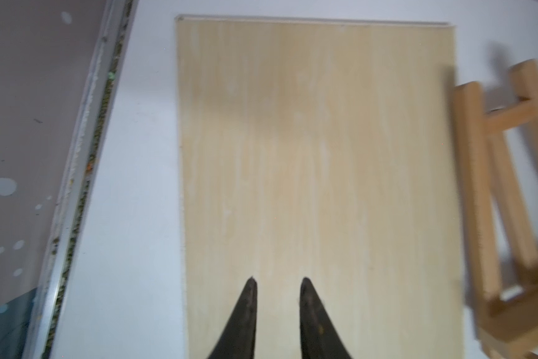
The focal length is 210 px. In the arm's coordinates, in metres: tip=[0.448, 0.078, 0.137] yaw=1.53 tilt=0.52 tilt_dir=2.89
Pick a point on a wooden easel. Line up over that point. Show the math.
Wooden easel: pixel (518, 324)
Going straight down, the gripper lands at: (263, 225)
Offset right in the picture ≈ 0.248 m
Offset up in the picture ≈ -0.088 m
Picture right, in the arm's axes = (cos(yaw), sin(yaw)) = (cos(1.53), sin(1.53)) = (0.041, 0.999)
Picture up, in the arm's axes = (-sin(yaw), cos(yaw)) = (-0.999, 0.041)
Move = offset right · picture right + offset up · picture up = 0.248 · (0.041, 0.999) + (-0.088) · (-0.999, 0.041) = (0.098, 0.244) m
Target = tip + move = (0.448, 0.078) + (0.098, 0.244) = (0.546, 0.322) m
Distance to move = √(0.098² + 0.244²) = 0.263 m
Lined up before the move (within 0.02 m)? 0.263 ≥ 0.02, so no
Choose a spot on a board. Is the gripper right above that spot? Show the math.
Board: pixel (319, 169)
Going straight down, the gripper lands at: (263, 225)
Offset right in the picture ≈ 0.059 m
Offset up in the picture ≈ 0.054 m
Picture right, in the arm's axes = (cos(yaw), sin(yaw)) = (cos(1.53), sin(1.53)) = (0.041, 0.999)
Picture up, in the arm's axes = (-sin(yaw), cos(yaw)) = (-0.999, 0.041)
Move = offset right · picture right + offset up · picture up = 0.059 · (0.041, 0.999) + 0.054 · (-0.999, 0.041) = (-0.052, 0.061) m
Target = tip + move = (0.448, 0.078) + (-0.052, 0.061) = (0.396, 0.139) m
Distance to move = √((-0.052)² + 0.061²) = 0.080 m
Lined up (within 0.02 m)? 0.080 ≥ 0.02, so no
